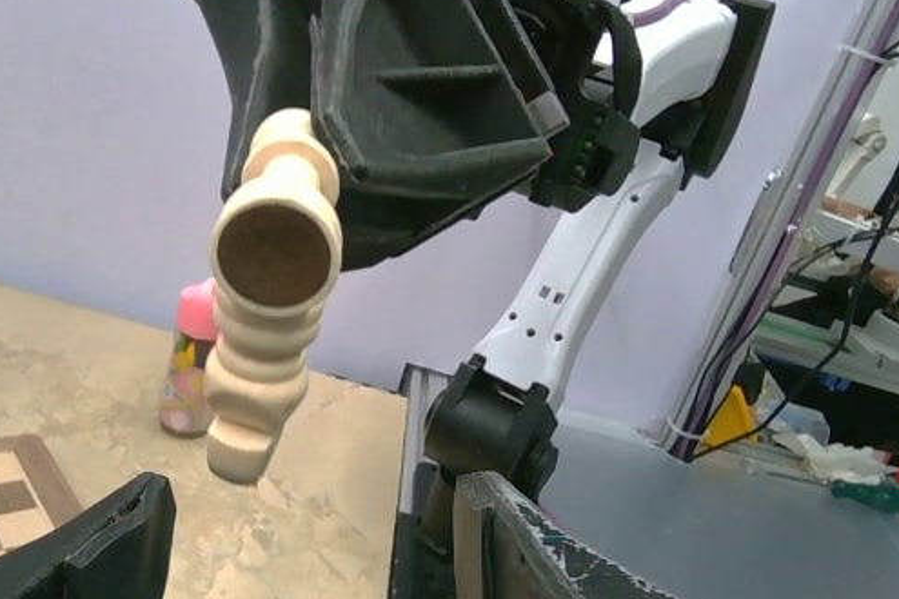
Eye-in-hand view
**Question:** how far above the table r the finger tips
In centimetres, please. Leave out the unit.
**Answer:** 28.8

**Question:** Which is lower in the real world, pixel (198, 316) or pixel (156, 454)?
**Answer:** pixel (156, 454)

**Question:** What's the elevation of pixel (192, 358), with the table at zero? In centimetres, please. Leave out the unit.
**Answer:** 7.3

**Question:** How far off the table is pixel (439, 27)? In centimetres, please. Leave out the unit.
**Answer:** 36.7

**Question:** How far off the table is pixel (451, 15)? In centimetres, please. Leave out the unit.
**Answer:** 37.1

